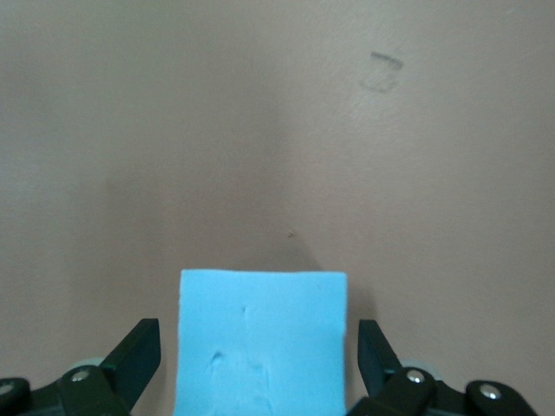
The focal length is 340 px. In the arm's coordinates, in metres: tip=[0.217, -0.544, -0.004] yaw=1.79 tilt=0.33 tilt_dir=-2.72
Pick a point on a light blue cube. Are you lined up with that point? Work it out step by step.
Light blue cube: at (262, 342)
Where the gripper would land: (259, 338)
Offset right in the picture ≈ 0.006 m
Offset up in the picture ≈ 0.003 m
Picture right, in the arm's axes = (cos(yaw), sin(yaw)) = (cos(1.79), sin(1.79)) = (-0.217, 0.976)
Picture up, in the arm's axes = (-sin(yaw), cos(yaw)) = (-0.976, -0.217)
Move = offset right × picture right + offset up × picture up = 0.006 × (-0.217, 0.976) + 0.003 × (-0.976, -0.217) = (-0.004, 0.005) m
Goal = tip + move = (0.217, -0.544) + (-0.004, 0.005) = (0.213, -0.539) m
Length of the move = √((-0.004)² + 0.005²) = 0.006 m
Lined up (within 0.02 m)? 0.006 < 0.02, so yes
